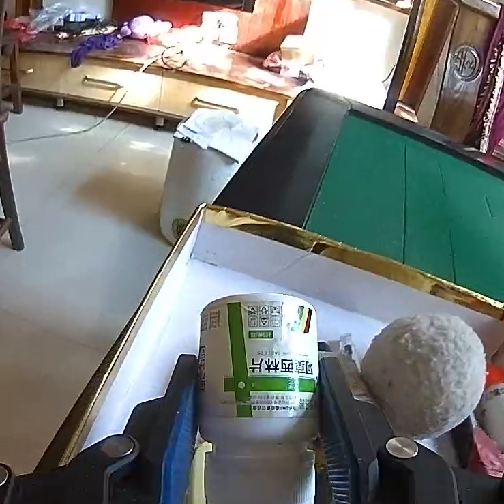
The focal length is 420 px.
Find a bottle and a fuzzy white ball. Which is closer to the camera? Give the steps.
Bottle: at (259, 343), depth ~ 10.1 cm
Fuzzy white ball: at (422, 365), depth ~ 17.3 cm
Compare the depths: 10.1 < 17.3
Closer: bottle
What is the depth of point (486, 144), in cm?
104.1
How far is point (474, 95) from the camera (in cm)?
95.0
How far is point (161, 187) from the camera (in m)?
1.604
